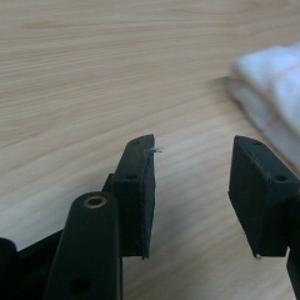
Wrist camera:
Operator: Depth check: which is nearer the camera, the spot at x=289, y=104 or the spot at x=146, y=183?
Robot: The spot at x=146, y=183 is closest.
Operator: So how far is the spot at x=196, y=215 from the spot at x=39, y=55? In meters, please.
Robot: approx 0.139m
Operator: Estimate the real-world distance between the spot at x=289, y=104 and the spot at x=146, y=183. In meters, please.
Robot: Roughly 0.108m.
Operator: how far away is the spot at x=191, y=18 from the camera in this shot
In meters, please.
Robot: 0.229m from the camera.
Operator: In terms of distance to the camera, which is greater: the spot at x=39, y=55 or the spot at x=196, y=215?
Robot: I'd go with the spot at x=39, y=55.
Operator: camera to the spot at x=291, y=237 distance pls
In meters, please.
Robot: I'd say 0.072m.
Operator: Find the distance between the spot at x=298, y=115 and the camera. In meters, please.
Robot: 0.144m.
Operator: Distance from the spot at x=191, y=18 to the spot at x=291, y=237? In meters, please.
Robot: Roughly 0.208m in a straight line.
